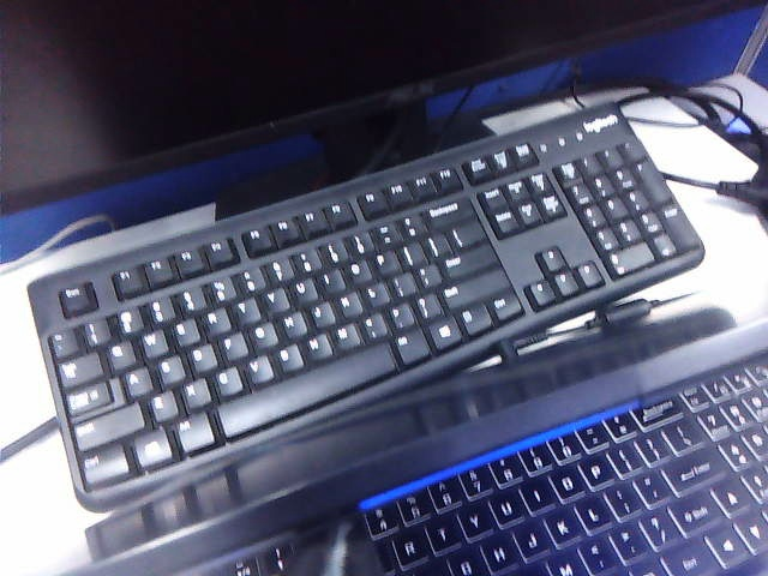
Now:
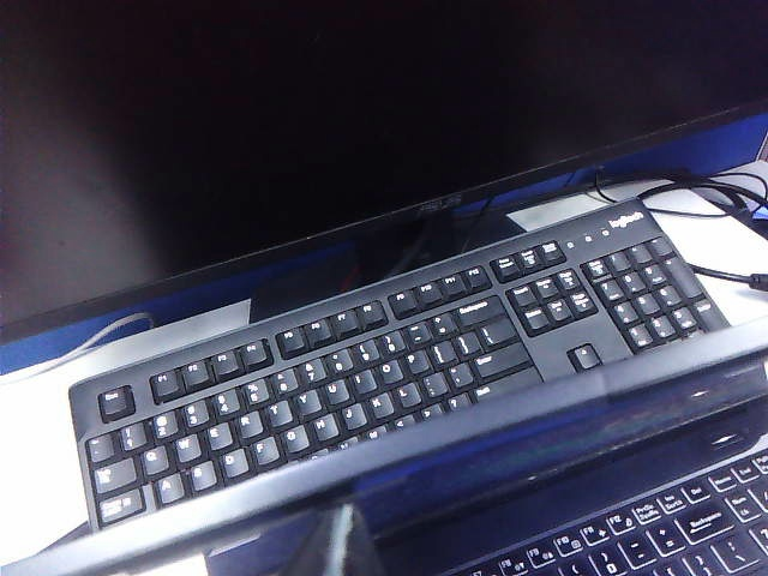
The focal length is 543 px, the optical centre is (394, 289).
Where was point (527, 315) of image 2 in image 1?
[497, 217]
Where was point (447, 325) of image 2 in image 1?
[416, 227]
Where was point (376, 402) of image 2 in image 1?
[345, 301]
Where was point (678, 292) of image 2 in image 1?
[647, 196]
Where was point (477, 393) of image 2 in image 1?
[445, 293]
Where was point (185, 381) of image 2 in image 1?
[148, 278]
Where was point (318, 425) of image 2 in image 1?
[287, 323]
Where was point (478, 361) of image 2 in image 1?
[447, 263]
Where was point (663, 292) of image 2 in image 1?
[632, 196]
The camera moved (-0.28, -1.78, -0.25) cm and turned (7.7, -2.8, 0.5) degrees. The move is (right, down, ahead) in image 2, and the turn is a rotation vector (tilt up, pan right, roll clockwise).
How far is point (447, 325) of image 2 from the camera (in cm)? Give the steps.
Match in image 1: (416, 227)
Lens distortion: small
Without the rotation = (416, 227) rotated by (-7.7, 2.8, -0.5) degrees = (442, 300)
Shift in y = 300 − 325 = -25 px
Pixels from centre = 300 − 289 = 11 px
Depth = (focal length × move down − pixels from centre × move ahead) / shift = (543 × (-1.78) − 11 × (-0.25)) / (-25) = (-966.54 − (-2.75)) / (-25) = -963.79 / (-25) = 38.6 cm
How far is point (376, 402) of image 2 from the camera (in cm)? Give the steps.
Match in image 1: (345, 301)
Lens distortion: small
Without the rotation = (345, 301) rotated by (-7.7, 2.8, -0.5) degrees = (372, 375)
Shift in y = 375 − 402 = -27 px
Pixels from centre = 375 − 289 = 86 px
Depth = (focal length × move down − pixels from centre × move ahead) / shift = (543 × (-1.78) − 86 × (-0.25)) / (-27) = (-966.54 − (-21.5)) / (-27) = -945.04 / (-27) = 35.0 cm
